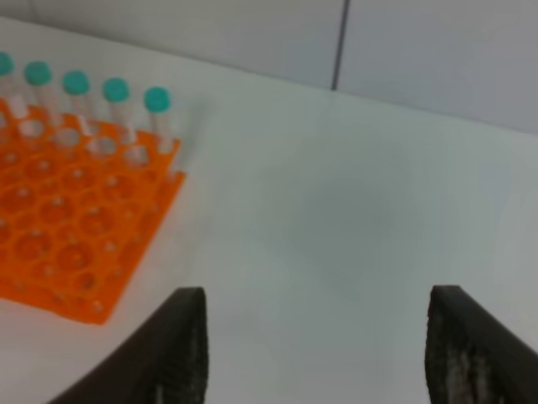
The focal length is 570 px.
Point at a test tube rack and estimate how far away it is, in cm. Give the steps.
Pixel: (82, 211)
Endpoints: (52, 311), (92, 137)
Span in the image = sqrt((92 - 52)^2 + (311 - 137)^2) = 179 px
Physical span: about 14.6 cm
Distance from the camera = focal length * physical span / span in the image = 570 * 14.6 / 179 = 46.5 cm
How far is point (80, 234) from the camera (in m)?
0.436
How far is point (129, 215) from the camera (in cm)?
45.7
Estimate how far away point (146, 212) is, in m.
0.488
